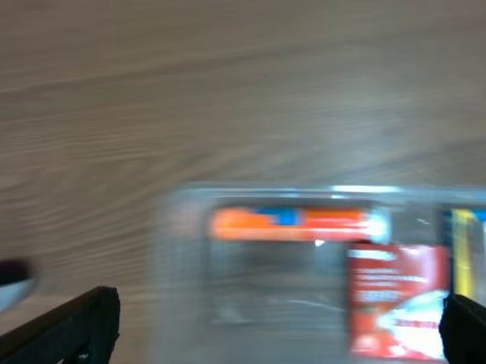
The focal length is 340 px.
how should the end effector move to reach the container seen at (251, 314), relative to itself
A rough figure will do. Write numbers in words.
=> left by twenty-five millimetres, then down by one hundred sixty-two millimetres, then forward by one hundred fifty millimetres
